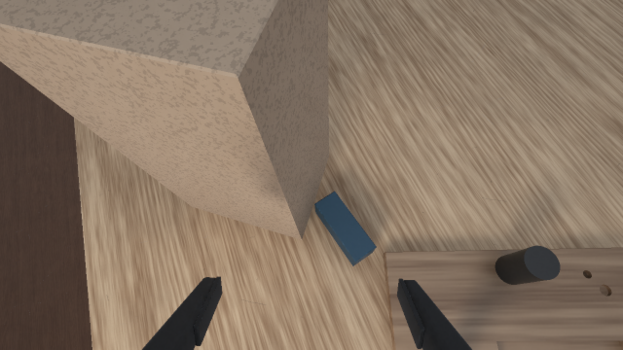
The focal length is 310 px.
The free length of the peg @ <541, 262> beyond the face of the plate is 4 cm.
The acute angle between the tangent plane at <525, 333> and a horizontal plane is 0 degrees.
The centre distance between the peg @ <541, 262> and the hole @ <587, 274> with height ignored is 6 cm.
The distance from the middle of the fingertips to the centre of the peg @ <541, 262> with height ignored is 16 cm.
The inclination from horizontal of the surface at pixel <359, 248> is 0 degrees.
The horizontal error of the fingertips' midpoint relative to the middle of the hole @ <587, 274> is 23 cm.
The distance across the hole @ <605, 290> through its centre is 1 cm.
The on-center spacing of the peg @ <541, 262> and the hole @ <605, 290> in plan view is 7 cm.
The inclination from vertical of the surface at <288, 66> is 0 degrees.
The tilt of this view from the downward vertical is 24 degrees.
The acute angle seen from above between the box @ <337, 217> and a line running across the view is 57 degrees.
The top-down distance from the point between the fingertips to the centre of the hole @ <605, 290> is 23 cm.
